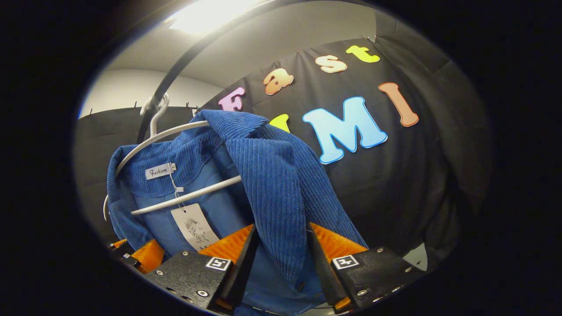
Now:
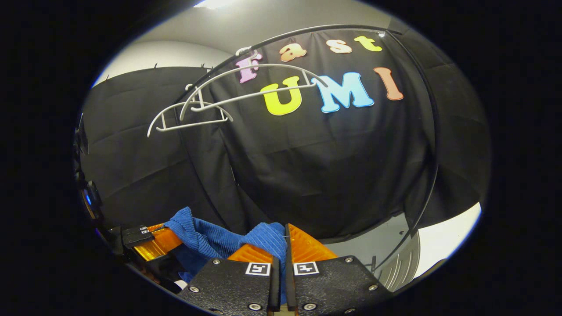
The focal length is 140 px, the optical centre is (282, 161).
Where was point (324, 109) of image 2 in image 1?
[323, 160]
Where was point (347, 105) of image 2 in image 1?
[353, 148]
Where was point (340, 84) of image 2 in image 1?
[341, 118]
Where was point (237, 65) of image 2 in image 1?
[220, 104]
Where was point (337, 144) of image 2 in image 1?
[344, 203]
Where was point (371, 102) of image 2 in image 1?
[384, 136]
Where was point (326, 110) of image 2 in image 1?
[326, 160]
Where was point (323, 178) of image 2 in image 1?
hidden
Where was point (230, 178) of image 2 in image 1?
hidden
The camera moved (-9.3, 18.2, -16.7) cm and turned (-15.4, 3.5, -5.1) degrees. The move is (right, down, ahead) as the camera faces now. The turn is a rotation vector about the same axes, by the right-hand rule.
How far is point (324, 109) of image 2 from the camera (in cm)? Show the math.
In image 1: (323, 160)
Lens distortion: too large to triangulate
Depth ≈ 75.2 cm
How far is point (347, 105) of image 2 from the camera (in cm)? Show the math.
In image 1: (353, 148)
Lens distortion: too large to triangulate
Depth ≈ 69.7 cm
